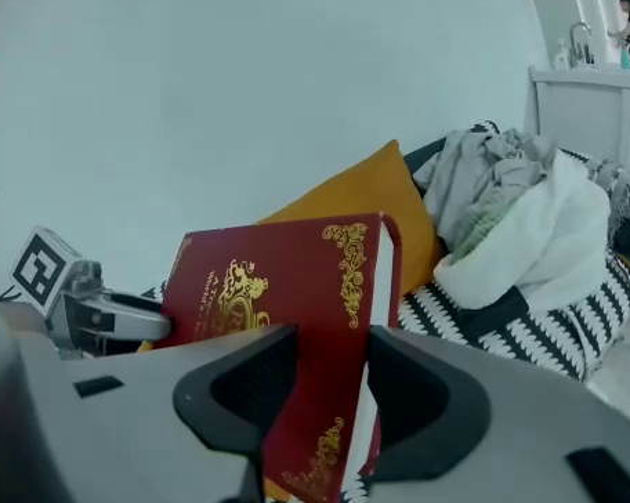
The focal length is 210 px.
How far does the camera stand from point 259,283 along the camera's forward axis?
14.4 cm

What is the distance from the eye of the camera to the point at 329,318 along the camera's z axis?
0.376ft

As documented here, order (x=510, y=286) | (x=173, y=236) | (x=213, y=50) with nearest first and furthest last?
(x=510, y=286) → (x=213, y=50) → (x=173, y=236)

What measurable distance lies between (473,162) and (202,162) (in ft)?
2.56

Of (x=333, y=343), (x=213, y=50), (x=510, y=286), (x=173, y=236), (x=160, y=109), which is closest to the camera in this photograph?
(x=333, y=343)

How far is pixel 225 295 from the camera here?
0.16 meters

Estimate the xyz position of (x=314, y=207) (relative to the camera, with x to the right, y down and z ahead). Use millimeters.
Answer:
(-3, -107, 509)

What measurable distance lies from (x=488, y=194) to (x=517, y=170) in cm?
13.8

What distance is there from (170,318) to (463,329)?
52.5 centimetres

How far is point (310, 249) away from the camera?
128 mm

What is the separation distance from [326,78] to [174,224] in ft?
2.10

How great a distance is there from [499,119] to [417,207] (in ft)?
2.10

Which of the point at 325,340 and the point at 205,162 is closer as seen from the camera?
the point at 325,340

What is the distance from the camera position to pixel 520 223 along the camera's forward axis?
0.31m

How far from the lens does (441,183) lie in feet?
1.66

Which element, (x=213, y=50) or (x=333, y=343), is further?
(x=213, y=50)

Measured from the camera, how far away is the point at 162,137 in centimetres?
48.0

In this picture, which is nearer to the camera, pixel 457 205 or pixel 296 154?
pixel 457 205

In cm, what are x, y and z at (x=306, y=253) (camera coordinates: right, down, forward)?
(-0.6, 0.1, 12.9)

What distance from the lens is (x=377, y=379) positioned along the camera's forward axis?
96mm

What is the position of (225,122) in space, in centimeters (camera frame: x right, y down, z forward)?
(-25.3, -34.4, 49.1)

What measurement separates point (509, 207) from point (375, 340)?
0.49 m

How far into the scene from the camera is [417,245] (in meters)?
0.50
